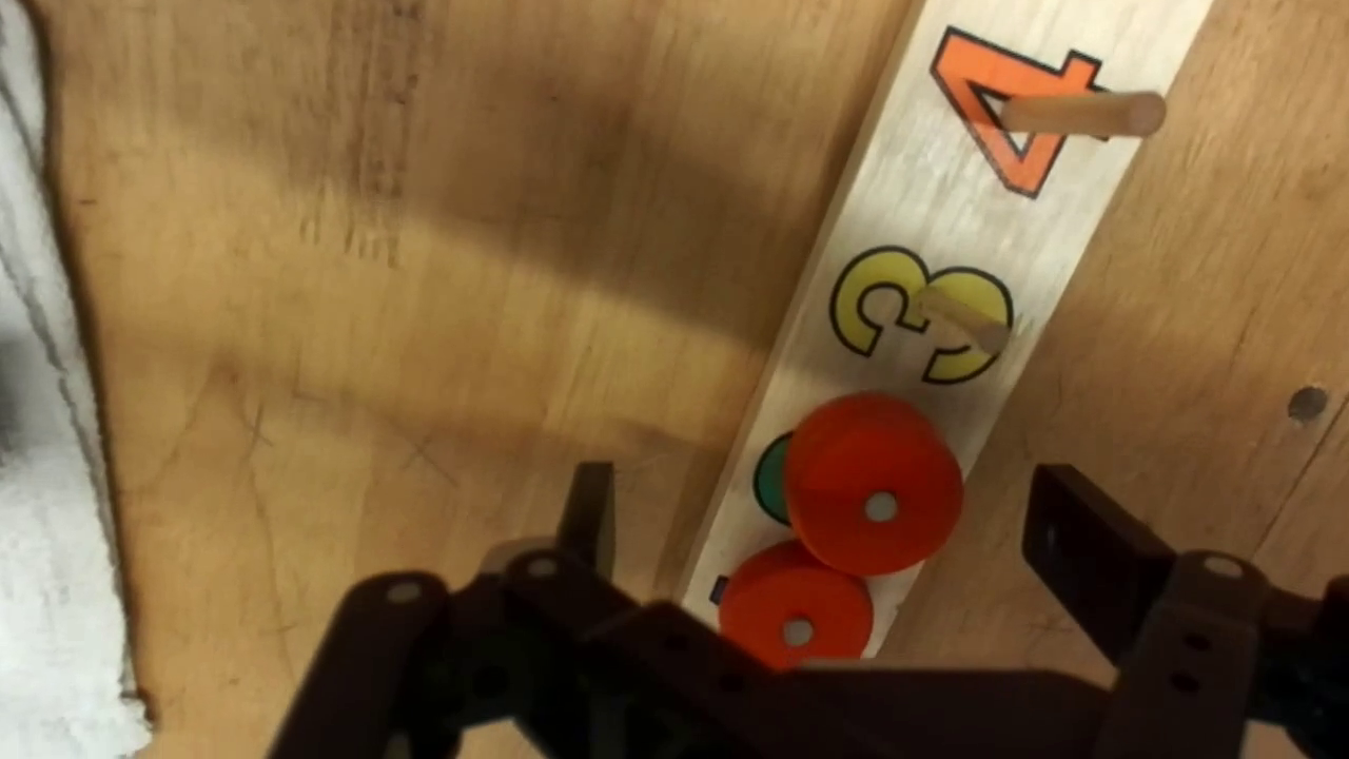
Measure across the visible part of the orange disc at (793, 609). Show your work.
True size ≈ 3.7 cm
Opposite edges: (734, 573), (862, 652)
Size in pixels = √((862 - 734)² + (652 - 573)²) = 150 px
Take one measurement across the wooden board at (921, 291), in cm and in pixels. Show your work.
True size ≈ 5.5 cm
Opposite edges: (819, 239), (1032, 349)
Size in pixels = √((1032 - 819)² + (349 - 239)²) = 240 px
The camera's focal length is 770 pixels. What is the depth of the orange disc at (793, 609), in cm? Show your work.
Depth = focal length · true size / size in pixels = 770 · 3.7 / 150 = 19.0 cm
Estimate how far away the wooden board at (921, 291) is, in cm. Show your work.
Depth = focal length · true size / size in pixels = 770 · 5.5 / 240 = 17.6 cm
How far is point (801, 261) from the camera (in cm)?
17.7
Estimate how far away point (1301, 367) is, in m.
0.19
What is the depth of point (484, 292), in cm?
17.7
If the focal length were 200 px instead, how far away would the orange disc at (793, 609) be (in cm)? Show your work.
Depth = focal length · true size / size in pixels = 200 · 3.7 / 150 = 4.9 cm
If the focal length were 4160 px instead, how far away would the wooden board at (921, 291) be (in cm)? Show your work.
Depth = focal length · true size / size in pixels = 4160 · 5.5 / 240 = 95.3 cm
